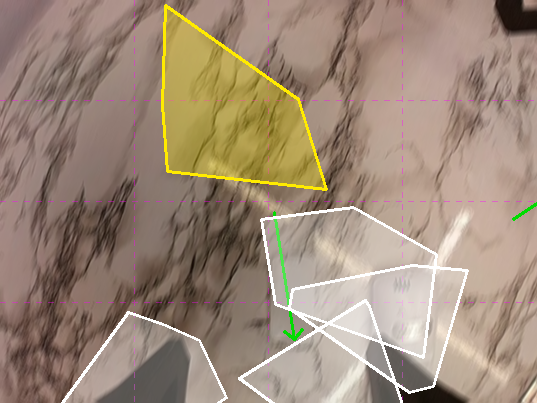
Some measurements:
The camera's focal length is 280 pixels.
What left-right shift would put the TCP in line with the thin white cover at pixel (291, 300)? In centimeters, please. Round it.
Right: 1cm
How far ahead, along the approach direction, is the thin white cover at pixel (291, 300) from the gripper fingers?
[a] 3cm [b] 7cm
[b] 7cm
